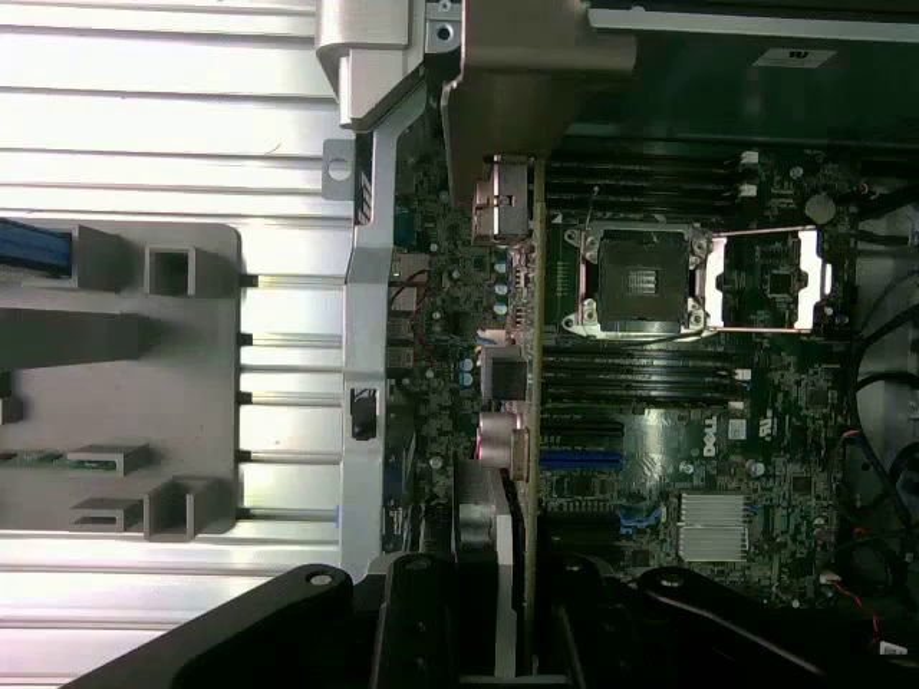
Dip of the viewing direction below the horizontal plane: 88°
